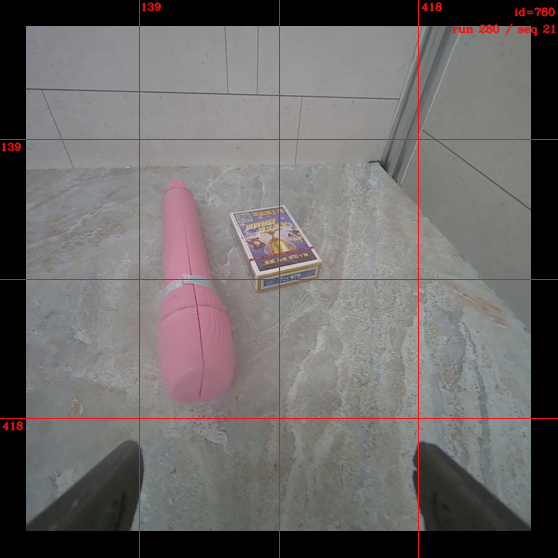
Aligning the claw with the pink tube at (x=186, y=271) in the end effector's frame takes six centimetres left and one centimetre up.
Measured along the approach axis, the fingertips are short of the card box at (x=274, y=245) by eighteen centimetres.
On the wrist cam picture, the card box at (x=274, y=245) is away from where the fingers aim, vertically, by one centimetre up.
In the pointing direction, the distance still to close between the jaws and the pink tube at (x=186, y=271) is twelve centimetres.
